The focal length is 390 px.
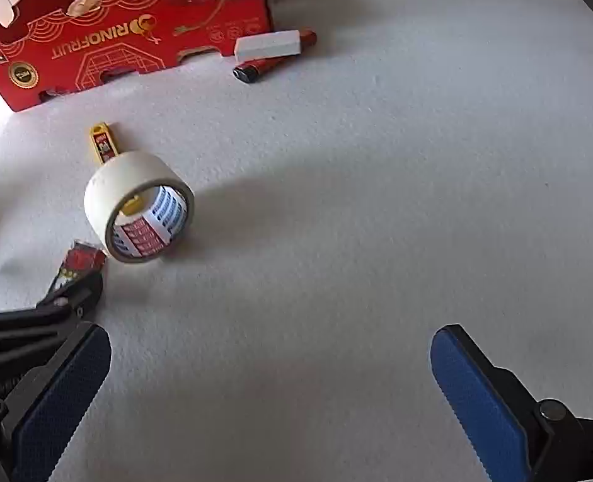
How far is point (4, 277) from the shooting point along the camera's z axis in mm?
207

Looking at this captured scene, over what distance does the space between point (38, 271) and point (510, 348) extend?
0.878 ft

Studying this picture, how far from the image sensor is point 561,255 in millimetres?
172

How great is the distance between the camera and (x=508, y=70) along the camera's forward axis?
0.247 metres

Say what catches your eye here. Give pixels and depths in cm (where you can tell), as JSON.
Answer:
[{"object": "blade case", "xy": [100, 143], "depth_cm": 24.5}, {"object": "tape roll", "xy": [140, 206]}]

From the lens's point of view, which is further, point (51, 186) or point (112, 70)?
point (112, 70)

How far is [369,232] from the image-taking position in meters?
0.195

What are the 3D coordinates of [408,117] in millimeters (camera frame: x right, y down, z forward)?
(73, -78, 232)

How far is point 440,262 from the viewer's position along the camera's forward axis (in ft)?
0.594

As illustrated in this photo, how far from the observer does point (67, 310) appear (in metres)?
0.148

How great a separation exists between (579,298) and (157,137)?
0.918 ft

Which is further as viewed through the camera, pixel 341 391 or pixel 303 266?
pixel 303 266

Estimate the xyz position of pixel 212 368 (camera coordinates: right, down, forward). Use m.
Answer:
(-0.037, 0.059, 0.168)

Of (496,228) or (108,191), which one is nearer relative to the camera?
(108,191)

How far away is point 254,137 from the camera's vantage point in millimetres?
239

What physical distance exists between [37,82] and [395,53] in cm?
32.4

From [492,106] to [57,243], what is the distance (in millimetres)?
302

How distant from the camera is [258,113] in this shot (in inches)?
9.88
